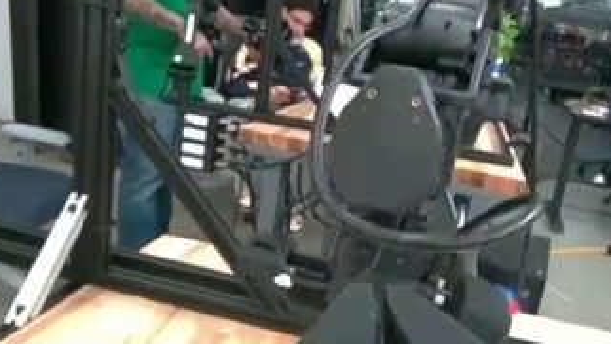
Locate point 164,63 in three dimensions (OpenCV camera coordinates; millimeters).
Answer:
(-415, -317, 1864)

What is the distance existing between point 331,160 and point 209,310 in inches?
15.86

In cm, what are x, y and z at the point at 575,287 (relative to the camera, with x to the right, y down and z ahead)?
(126.3, 53.9, 279.3)

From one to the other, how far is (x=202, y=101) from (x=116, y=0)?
119.5cm

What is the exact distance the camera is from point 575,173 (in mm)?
4217

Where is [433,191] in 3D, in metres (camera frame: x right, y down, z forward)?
(0.067, 0.010, 0.318)

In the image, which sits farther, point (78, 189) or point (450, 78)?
point (78, 189)

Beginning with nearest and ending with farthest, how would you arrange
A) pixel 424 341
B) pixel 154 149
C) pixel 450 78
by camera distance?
pixel 424 341
pixel 450 78
pixel 154 149

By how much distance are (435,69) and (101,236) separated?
457 millimetres

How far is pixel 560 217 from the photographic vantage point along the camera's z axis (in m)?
3.843

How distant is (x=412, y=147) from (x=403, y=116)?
17mm

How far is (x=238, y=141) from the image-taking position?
1.765 metres

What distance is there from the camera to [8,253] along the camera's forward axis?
0.737 meters

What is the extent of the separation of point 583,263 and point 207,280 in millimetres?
2870

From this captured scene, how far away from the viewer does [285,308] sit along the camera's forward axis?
672 mm

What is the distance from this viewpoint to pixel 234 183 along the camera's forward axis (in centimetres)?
184.4

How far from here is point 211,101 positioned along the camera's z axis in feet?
6.003

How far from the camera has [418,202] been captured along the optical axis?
12.62 inches

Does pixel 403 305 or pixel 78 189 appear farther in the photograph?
pixel 78 189

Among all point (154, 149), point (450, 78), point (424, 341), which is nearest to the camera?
point (424, 341)

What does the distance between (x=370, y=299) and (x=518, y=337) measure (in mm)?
657

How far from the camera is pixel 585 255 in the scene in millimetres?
3208
